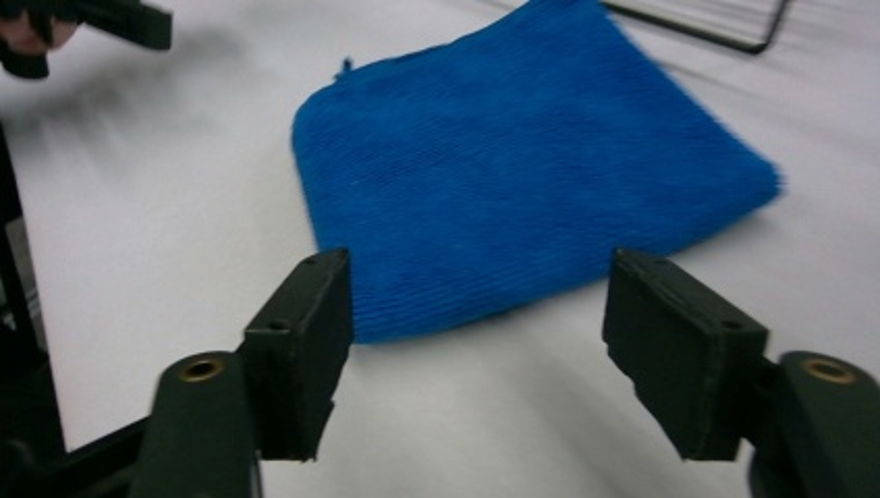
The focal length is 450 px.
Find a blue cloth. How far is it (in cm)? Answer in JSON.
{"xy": [509, 150], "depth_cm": 18.7}
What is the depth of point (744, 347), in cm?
6.8
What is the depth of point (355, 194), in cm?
19.1
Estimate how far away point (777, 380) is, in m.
0.065
